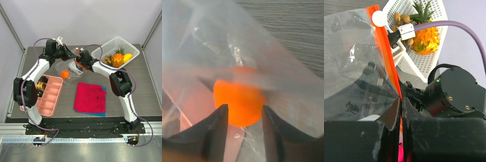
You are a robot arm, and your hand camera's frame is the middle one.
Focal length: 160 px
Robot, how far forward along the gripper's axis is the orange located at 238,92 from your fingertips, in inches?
It's 1.2 in.
